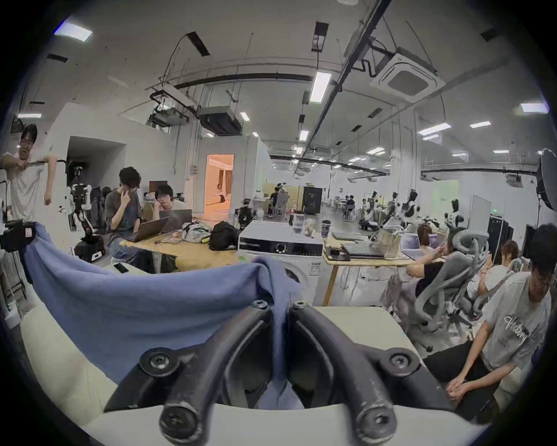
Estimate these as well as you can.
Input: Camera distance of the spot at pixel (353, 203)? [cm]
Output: 737 centimeters
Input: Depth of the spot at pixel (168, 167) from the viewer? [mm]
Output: 4829 millimeters
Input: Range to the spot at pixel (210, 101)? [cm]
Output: 479 centimeters
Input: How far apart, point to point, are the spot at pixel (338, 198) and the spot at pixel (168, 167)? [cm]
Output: 756 centimeters
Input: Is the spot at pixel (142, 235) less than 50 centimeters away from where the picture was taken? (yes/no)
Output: no
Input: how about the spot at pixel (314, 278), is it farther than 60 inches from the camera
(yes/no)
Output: no
